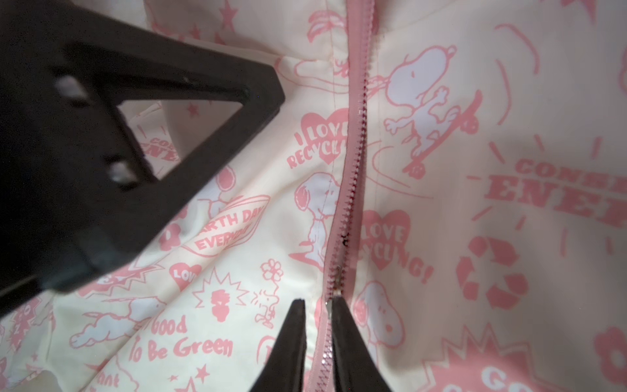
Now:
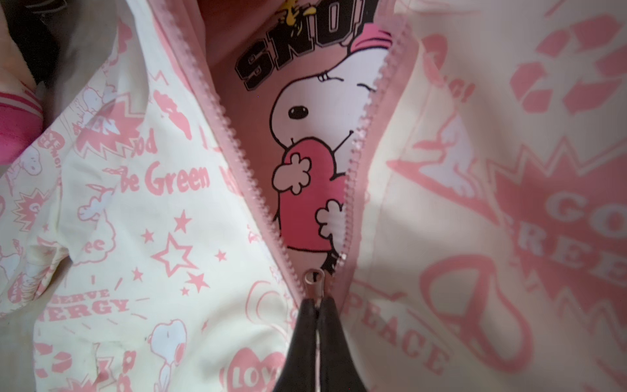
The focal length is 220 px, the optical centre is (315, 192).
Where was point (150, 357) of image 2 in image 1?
out of view
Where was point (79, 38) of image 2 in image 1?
hidden
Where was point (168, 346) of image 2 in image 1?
out of view
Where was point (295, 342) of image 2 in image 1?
on the gripper
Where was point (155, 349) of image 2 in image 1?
out of view
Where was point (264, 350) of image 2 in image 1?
out of view
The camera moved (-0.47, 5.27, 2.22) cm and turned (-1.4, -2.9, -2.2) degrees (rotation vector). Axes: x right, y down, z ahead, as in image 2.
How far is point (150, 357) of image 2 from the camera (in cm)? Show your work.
In image 1: out of view, so can't triangulate
Estimated depth ≈ 15.3 cm
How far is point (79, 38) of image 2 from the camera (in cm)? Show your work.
In image 1: hidden, so can't triangulate
Estimated depth ≈ 25.1 cm
